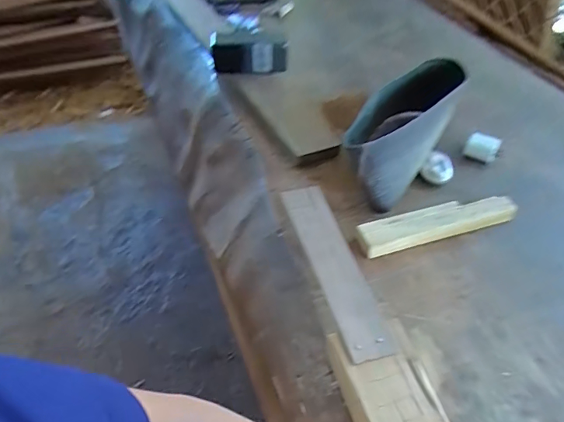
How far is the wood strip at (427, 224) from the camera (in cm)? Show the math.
Edges: (358, 243), (516, 204)
Actual size ≈ 20.2 cm
Size in the image = sqrt((516 - 358)^2 + (243 - 204)^2) = 163 px
Focal length ≈ 460 px
Depth = focal length * actual size / size in the image = 460 * 20.2 / 163 = 57.0 cm
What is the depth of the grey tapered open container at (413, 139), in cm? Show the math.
Edges: (455, 60), (365, 195)
Actual size ≈ 22.5 cm
Size in the image = sqrt((455 - 365)^2 + (195 - 60)^2) = 162 px
Depth = focal length * actual size / size in the image = 460 * 22.5 / 162 = 63.9 cm
